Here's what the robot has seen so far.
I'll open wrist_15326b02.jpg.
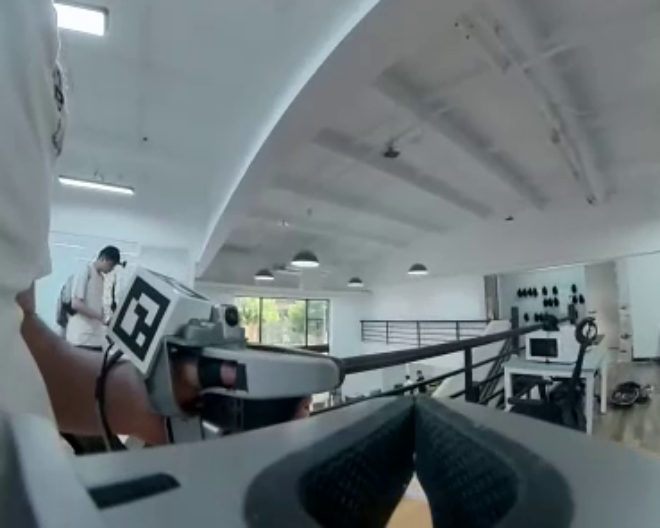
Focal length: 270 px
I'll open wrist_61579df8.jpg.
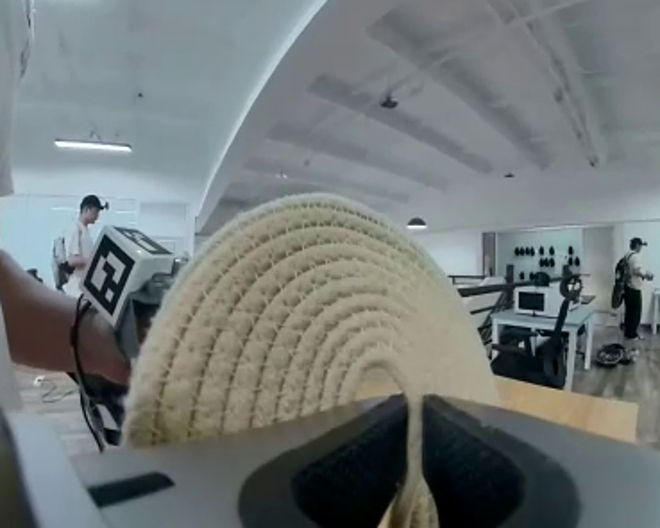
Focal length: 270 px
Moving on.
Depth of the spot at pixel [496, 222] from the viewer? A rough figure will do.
556 cm.
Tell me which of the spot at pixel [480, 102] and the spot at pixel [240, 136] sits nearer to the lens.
The spot at pixel [240, 136].
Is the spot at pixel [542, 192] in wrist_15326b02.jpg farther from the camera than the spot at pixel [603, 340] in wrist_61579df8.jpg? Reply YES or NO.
YES.
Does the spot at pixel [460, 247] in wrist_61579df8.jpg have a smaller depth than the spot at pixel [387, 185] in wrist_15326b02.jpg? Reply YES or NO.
NO.
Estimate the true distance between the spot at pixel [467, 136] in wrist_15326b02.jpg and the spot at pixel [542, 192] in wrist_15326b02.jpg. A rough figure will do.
264 cm.
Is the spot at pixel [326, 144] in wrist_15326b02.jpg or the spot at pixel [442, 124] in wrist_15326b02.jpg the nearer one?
The spot at pixel [442, 124] in wrist_15326b02.jpg.
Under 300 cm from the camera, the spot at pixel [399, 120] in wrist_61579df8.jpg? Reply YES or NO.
NO.
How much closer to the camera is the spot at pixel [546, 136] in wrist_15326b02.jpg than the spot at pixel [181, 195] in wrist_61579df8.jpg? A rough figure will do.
235 cm.
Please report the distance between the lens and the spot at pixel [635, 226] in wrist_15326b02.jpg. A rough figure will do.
300 cm.
